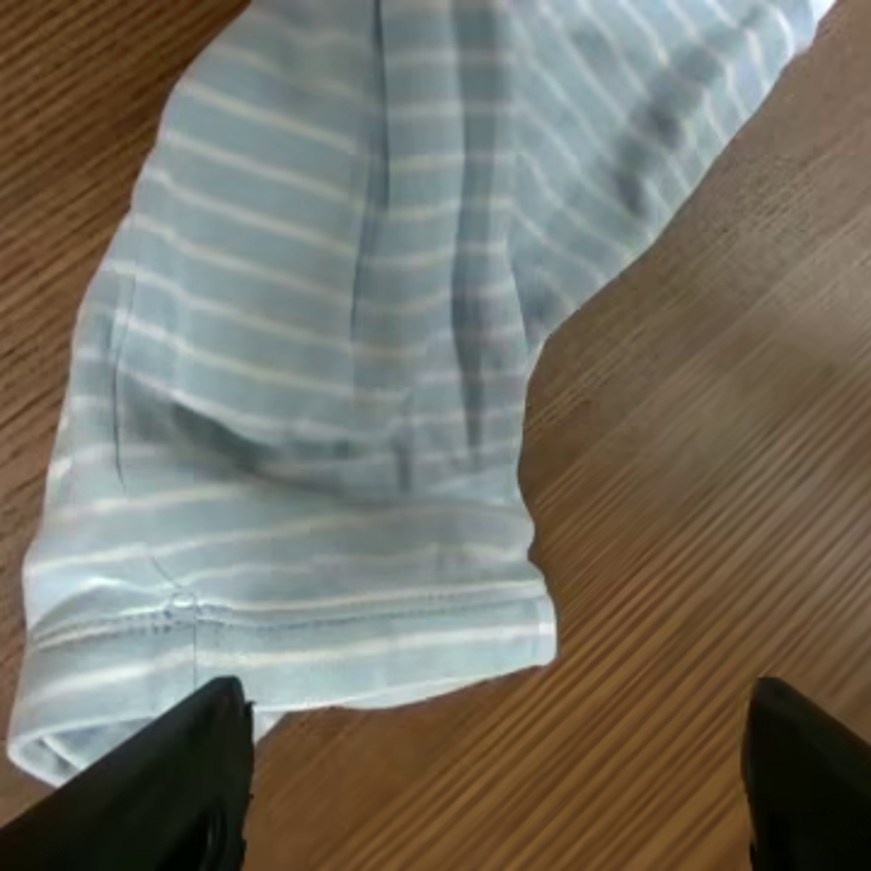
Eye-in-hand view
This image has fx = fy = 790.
Compute the depth of the striped cloth at column 431, row 158 in camera coordinates. In cm, please. Reply in plain English. 18.4 centimetres, roughly.
gripper to the striped cloth at column 431, row 158: go left or go right? Reply in plain English. For the striped cloth at column 431, row 158, it's left.
